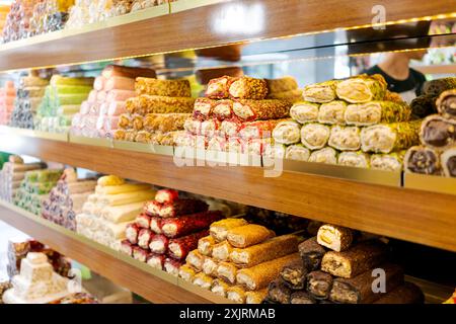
Give the depth of the surface at x=387, y=144 relative to the camera. Use inches. Tell me briefly. Answer: 40 in, roughly.
How far into the scene is the yellow sweet roll at x=264, y=251, counting from the camera in inches? Tell me briefly. Answer: The depth is 50 in.
distance the sliced turkish delight roll at x=332, y=112 and the rolled turkish delight at x=365, y=286
Use inches. Tell me briefly. Answer: The distance is about 10 in.
What's the camera's distance to the sliced turkish delight roll at x=332, y=112 in inches? Tell me briefly. Answer: Somewhere near 42 in.
